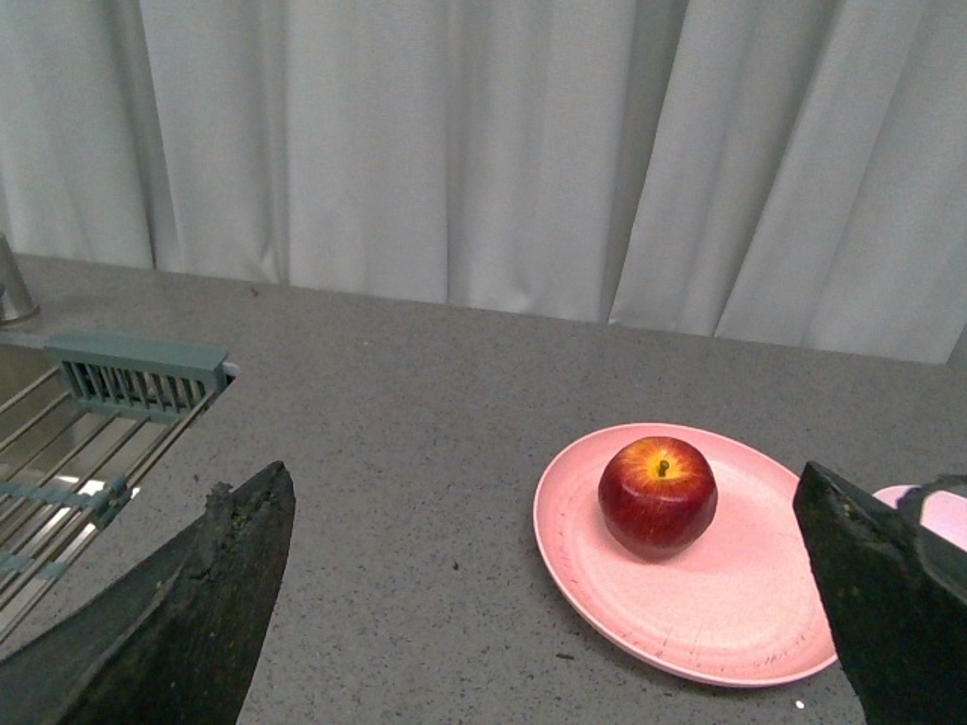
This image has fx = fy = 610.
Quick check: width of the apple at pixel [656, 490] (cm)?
8.4 cm
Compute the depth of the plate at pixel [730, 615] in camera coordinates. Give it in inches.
15.7 in
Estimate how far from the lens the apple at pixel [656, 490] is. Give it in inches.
15.7 in
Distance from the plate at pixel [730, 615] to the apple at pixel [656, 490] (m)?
0.098 m
